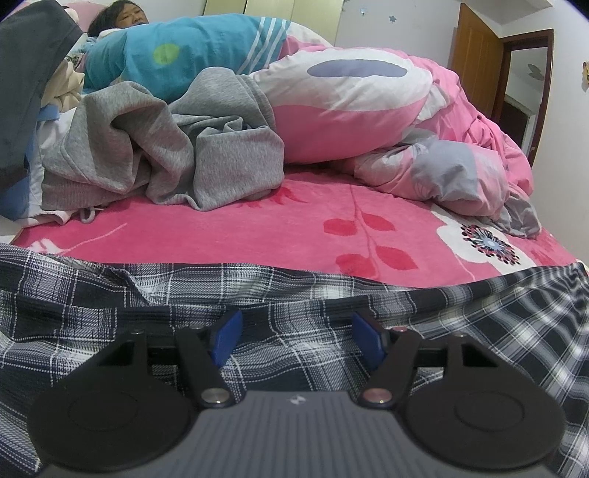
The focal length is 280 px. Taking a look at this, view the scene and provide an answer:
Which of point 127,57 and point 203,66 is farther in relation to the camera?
point 203,66

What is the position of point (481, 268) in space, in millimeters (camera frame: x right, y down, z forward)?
(246, 21, 306)

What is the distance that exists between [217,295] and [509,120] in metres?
3.947

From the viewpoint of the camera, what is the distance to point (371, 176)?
474 mm

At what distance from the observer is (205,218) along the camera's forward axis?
283 mm

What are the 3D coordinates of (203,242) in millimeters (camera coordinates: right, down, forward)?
(-85, -9, 242)

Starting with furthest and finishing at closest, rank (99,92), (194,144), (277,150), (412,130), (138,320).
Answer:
1. (412,130)
2. (277,150)
3. (194,144)
4. (99,92)
5. (138,320)

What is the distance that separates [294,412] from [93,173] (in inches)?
10.93

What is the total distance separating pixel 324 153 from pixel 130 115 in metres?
0.321

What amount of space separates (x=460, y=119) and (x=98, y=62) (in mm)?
869

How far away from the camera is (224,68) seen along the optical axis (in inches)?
13.41

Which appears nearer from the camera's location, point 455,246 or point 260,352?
point 260,352

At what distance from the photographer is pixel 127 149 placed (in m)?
0.231

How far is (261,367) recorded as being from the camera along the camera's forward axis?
121 mm

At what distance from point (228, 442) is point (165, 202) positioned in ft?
0.989

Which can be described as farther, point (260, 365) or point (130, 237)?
point (130, 237)

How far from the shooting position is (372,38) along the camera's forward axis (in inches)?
69.74

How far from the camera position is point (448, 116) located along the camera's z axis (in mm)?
527

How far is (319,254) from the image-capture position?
26.0 cm

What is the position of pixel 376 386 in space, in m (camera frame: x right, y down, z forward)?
(0.020, 0.034, 0.062)

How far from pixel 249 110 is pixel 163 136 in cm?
12.9

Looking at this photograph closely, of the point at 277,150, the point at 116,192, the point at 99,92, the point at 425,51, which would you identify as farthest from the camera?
the point at 425,51

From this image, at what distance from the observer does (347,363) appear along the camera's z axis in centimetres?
13.0
